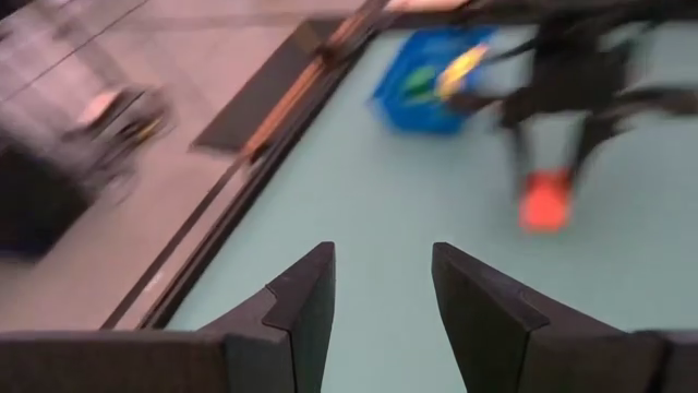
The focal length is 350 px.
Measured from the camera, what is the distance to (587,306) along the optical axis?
0.28 m

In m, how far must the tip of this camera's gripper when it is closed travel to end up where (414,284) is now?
0.23

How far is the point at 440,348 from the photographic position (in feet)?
0.94

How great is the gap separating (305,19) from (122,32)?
1.96 metres

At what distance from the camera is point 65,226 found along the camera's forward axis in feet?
6.19

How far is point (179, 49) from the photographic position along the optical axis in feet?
9.78

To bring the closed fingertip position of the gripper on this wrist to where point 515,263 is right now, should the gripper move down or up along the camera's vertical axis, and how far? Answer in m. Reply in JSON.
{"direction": "down", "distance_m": 0.037}

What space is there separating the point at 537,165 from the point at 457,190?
0.279ft

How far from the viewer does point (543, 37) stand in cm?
26.1

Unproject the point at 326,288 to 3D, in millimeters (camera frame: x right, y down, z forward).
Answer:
(-6, 23, 90)

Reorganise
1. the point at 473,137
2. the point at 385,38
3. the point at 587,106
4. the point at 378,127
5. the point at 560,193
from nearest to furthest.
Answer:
1. the point at 587,106
2. the point at 560,193
3. the point at 473,137
4. the point at 378,127
5. the point at 385,38

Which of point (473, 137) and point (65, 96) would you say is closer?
point (473, 137)

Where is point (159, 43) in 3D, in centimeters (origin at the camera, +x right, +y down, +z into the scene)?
(-173.0, -141.2, 315.4)

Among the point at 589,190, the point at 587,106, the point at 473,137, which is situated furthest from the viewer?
the point at 473,137

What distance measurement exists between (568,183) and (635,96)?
79mm

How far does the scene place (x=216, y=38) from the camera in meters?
2.90

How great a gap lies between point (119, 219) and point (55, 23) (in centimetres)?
149.8

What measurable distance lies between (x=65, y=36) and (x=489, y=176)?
3.10m

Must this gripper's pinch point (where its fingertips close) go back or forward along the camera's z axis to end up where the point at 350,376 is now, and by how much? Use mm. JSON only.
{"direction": "forward", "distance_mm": 183}

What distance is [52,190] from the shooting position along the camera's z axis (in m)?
1.80

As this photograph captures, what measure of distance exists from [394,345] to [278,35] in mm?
2737

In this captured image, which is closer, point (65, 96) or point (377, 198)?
point (377, 198)

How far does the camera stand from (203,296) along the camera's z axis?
0.38m

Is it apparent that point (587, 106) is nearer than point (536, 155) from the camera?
Yes

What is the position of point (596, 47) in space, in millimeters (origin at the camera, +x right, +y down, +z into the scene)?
(155, -97, 222)

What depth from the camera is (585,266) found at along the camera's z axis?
0.962 ft

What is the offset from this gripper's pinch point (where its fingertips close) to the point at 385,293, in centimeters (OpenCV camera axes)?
(2.1, 6.8, 22.0)
